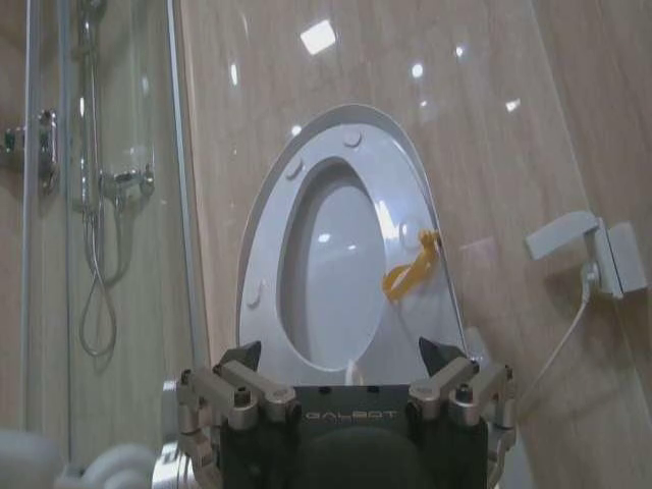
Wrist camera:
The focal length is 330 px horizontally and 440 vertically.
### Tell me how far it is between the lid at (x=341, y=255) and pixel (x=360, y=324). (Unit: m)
0.111 meters

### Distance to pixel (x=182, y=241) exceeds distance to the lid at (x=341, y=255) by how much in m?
0.454 meters

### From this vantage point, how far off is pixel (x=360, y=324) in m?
0.541 meters

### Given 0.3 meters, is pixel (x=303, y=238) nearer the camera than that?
nope

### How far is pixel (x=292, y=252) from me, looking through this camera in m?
0.622 meters

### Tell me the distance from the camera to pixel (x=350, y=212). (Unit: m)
0.623 meters

